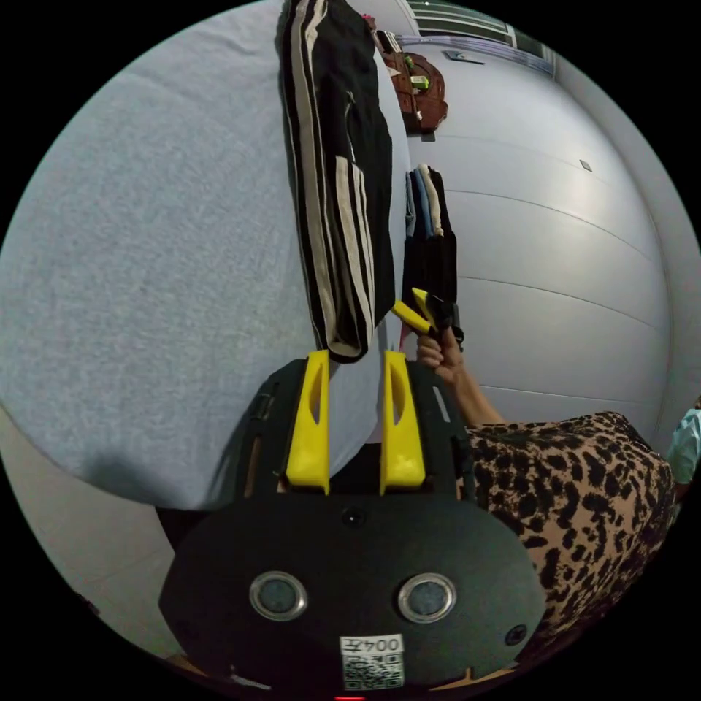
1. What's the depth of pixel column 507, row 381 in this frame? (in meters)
~0.953 m
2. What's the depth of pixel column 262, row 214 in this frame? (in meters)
~0.106 m
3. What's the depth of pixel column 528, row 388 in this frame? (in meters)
~0.909 m
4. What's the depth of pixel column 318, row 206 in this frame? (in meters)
~0.128 m
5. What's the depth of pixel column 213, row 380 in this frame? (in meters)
~0.096 m
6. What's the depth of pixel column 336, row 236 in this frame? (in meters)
~0.150 m
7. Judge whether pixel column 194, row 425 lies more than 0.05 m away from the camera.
Yep
